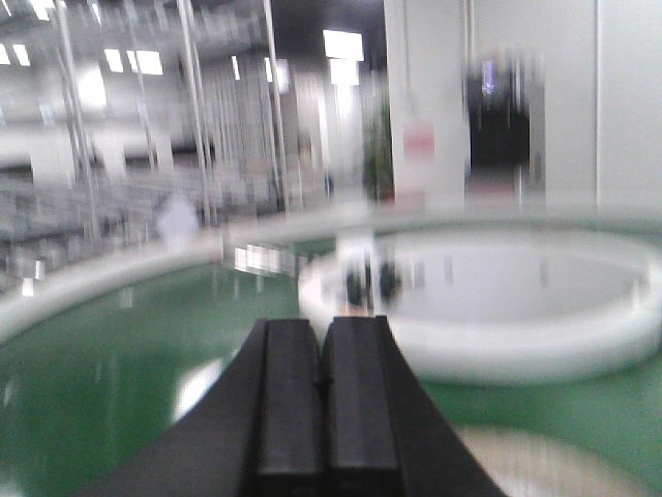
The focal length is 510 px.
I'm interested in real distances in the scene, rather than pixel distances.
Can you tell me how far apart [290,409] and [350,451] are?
0.014 m

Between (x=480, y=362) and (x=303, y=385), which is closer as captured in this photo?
(x=303, y=385)

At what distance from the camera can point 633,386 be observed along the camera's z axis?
0.517m

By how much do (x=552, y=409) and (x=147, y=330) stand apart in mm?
546

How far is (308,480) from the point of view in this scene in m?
0.078

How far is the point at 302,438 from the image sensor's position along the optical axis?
0.278 ft

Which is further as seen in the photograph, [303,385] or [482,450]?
[482,450]

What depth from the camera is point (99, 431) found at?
49.1cm

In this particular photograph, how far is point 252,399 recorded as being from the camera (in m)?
0.091

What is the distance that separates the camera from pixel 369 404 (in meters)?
0.091

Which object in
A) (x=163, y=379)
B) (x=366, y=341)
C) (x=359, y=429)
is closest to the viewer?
(x=359, y=429)

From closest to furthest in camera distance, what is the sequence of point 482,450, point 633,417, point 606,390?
point 482,450 → point 633,417 → point 606,390

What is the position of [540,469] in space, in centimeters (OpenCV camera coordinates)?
(15.9, 17.9, 37.6)

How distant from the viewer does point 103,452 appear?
45.4 cm

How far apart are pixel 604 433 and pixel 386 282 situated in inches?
21.67

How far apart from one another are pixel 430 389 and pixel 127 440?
30.0 centimetres

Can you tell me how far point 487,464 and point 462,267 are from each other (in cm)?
73.3

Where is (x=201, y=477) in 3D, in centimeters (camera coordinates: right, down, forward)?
(-1.7, 3.5, 7.0)

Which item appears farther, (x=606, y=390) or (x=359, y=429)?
(x=606, y=390)

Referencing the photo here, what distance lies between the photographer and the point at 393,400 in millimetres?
92

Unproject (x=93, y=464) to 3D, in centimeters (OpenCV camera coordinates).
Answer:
(-19.7, 20.6, 44.1)

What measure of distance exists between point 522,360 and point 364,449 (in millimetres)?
511

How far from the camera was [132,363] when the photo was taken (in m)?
0.636
